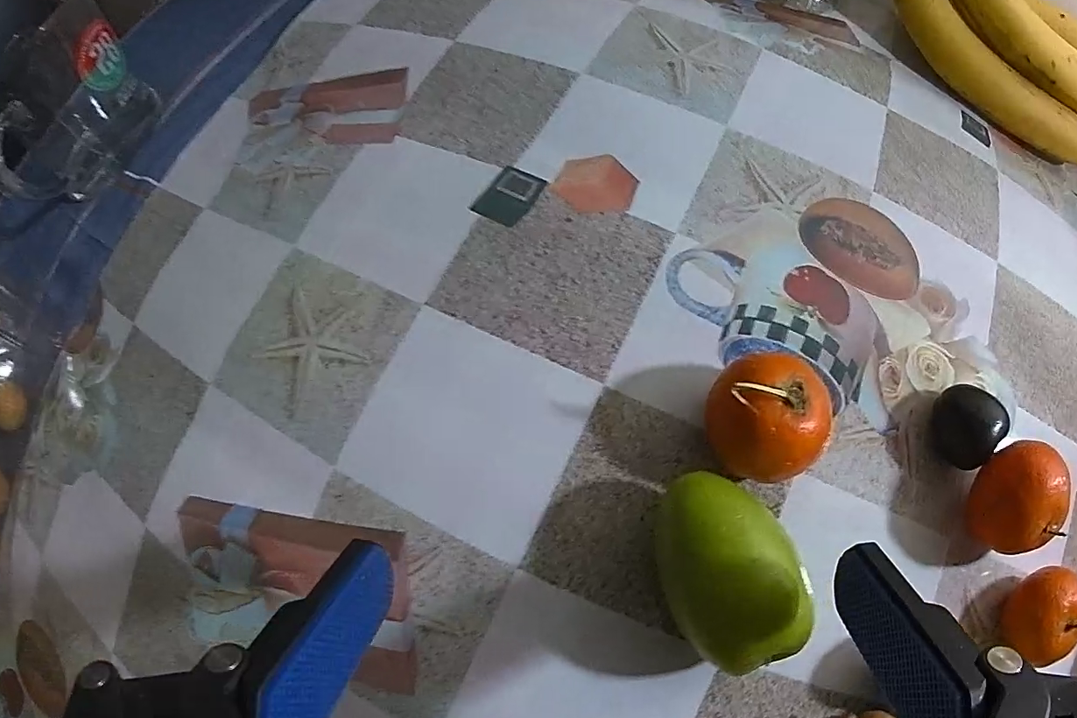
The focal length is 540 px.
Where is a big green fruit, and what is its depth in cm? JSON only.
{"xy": [729, 572], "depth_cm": 12.0}
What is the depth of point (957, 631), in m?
0.07
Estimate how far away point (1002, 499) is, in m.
0.13
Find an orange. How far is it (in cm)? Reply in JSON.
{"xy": [769, 416], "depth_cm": 13.4}
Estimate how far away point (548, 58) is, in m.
0.21
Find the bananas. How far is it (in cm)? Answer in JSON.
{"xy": [1014, 51], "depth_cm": 18.7}
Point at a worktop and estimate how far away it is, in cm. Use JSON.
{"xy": [462, 383], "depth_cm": 16.5}
